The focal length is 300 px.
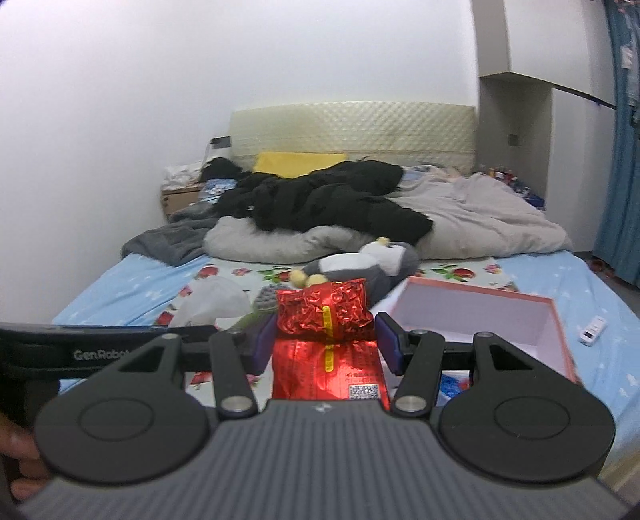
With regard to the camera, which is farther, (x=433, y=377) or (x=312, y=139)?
(x=312, y=139)

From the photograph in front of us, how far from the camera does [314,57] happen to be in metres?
1.89

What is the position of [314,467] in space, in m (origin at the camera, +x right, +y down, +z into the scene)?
(-0.002, 0.040, 0.043)

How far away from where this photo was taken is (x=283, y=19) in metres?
1.76

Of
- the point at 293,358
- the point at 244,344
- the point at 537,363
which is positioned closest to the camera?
the point at 537,363

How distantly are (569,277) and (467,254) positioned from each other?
369mm

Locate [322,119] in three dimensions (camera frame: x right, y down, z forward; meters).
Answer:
(-0.013, -0.948, 2.025)

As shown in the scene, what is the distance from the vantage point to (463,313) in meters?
0.55

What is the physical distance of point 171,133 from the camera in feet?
6.33

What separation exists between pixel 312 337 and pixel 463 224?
89.3 centimetres

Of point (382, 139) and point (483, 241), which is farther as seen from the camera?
point (382, 139)

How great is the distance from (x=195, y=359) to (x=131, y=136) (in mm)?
2020

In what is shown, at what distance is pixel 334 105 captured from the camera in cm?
198.5

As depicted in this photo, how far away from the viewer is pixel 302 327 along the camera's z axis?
0.498 ft

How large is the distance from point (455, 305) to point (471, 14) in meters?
2.35

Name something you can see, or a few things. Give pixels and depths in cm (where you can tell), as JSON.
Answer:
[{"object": "red foil packet", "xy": [324, 316], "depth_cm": 15.5}, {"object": "small white remote", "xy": [594, 330]}, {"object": "pink box", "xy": [480, 316], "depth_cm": 53.3}, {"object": "plush penguin", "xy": [360, 266], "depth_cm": 66.7}, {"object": "white pouch", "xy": [216, 302], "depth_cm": 19.8}]

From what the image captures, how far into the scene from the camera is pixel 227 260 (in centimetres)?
94.9

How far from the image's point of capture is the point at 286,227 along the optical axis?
1.00 m
